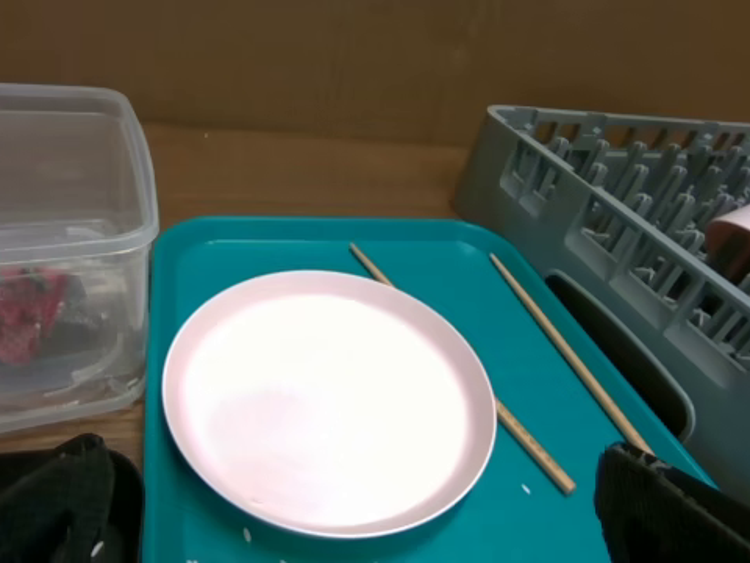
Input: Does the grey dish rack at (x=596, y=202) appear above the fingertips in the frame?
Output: yes
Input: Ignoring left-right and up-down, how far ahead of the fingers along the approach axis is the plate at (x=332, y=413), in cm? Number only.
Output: 15.4
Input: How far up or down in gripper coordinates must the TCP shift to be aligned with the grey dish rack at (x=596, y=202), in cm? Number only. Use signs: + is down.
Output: 3.9
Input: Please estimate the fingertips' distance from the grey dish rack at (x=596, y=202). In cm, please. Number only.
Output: 34.4
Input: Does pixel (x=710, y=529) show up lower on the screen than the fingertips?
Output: yes
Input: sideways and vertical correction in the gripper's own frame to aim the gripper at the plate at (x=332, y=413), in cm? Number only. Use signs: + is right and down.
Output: -1.3, 12.0
